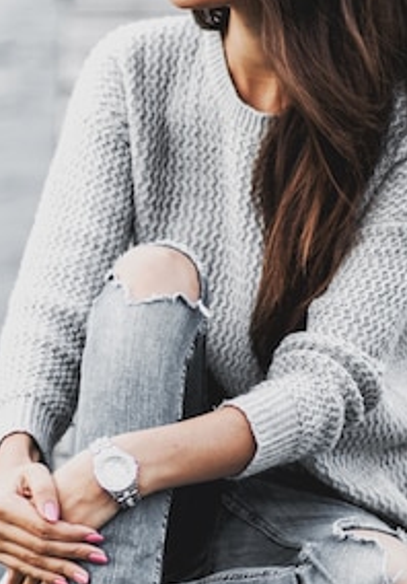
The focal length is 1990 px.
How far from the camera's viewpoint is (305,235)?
235cm

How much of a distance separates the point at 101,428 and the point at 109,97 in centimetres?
48

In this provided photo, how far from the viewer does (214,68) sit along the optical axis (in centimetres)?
245

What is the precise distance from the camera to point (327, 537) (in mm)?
2334

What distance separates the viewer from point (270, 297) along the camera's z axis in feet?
7.85

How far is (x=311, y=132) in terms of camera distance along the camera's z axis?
7.66ft

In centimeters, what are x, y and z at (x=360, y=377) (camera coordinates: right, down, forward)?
(18, 10, 231)

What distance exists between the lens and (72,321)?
2.40 m

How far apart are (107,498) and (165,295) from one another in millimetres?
246

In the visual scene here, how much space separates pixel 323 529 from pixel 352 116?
487 mm

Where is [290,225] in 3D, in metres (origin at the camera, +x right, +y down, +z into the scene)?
(0.10, -0.08, 2.37)

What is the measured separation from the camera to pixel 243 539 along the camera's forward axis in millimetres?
2415

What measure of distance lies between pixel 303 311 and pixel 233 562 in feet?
1.04

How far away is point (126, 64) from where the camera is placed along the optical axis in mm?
2479

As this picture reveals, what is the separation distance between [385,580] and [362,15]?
658mm

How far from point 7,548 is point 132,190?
52 cm

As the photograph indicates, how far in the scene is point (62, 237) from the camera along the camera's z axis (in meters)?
2.45

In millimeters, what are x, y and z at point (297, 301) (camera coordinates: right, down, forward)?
(113, 11, 2404)
